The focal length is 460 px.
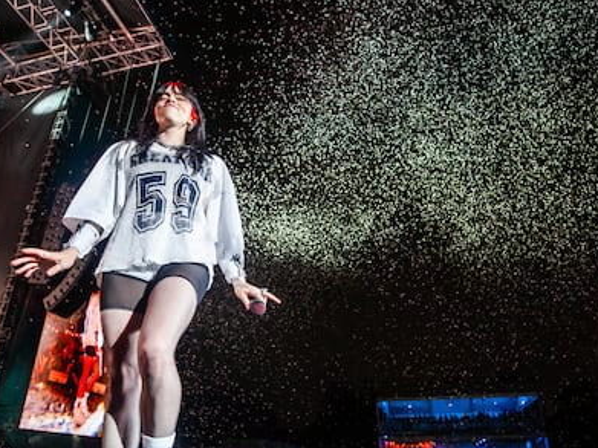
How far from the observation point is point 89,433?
48.1 feet

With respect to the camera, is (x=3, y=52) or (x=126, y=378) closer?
(x=126, y=378)

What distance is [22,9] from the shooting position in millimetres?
13202

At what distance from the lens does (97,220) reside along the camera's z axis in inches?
101

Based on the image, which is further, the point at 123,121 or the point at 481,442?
the point at 481,442

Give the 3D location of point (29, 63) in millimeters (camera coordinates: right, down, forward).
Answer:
(-8361, -4987, 14837)

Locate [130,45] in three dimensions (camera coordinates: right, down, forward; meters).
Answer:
(-4.89, -5.22, 13.81)

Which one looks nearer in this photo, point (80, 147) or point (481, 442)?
point (80, 147)

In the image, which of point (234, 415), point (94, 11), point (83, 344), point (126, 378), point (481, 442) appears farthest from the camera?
point (234, 415)

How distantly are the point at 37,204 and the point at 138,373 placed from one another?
13.1m

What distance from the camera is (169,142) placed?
2.89m

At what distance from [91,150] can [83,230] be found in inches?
591

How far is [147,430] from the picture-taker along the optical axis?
216 centimetres

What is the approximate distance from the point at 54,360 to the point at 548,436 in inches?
1373

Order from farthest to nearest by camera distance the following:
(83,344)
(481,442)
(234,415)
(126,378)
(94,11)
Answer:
1. (234,415)
2. (481,442)
3. (83,344)
4. (94,11)
5. (126,378)

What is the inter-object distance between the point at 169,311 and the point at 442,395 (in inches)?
1369

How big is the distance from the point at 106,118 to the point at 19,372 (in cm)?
863

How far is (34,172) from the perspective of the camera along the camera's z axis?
560 inches

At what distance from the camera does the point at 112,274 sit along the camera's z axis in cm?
243

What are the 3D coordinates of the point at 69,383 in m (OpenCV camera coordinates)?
(-7.14, 4.99, 14.56)

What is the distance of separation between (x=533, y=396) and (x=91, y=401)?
2929 cm

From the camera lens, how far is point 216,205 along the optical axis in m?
2.77

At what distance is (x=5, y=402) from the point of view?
12526 millimetres
